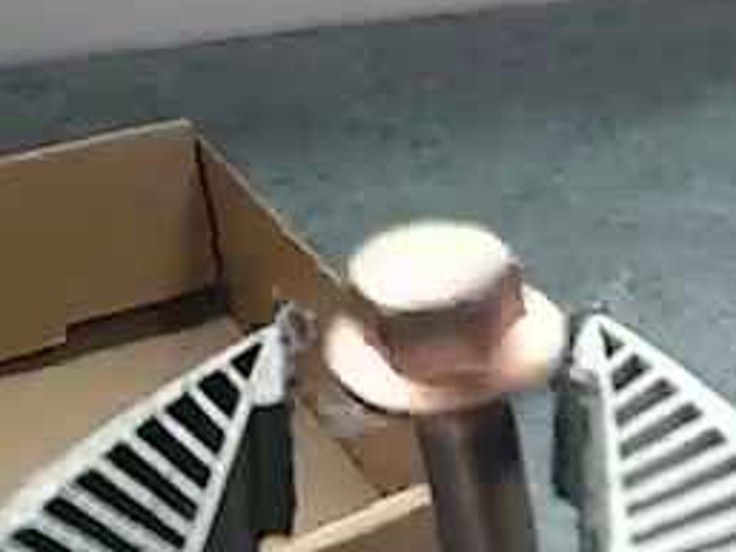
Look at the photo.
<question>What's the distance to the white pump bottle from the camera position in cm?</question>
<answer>no white pump bottle in view</answer>
